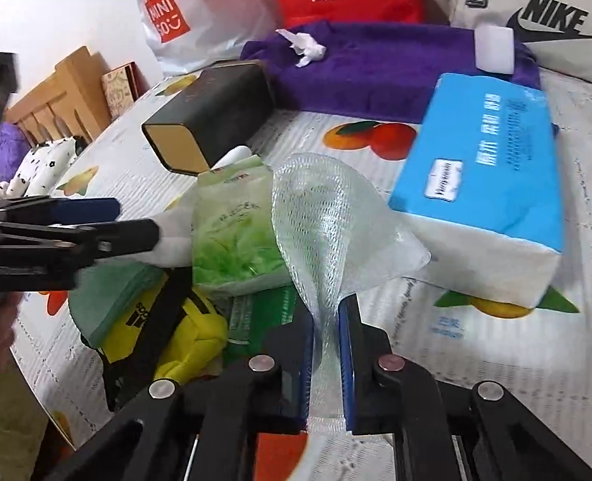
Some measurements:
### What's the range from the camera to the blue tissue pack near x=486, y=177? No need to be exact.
The camera is 13 cm from the blue tissue pack near x=486, y=177.

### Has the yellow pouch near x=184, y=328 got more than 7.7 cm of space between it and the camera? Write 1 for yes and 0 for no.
1

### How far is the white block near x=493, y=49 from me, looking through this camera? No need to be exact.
I'd estimate 23 cm.

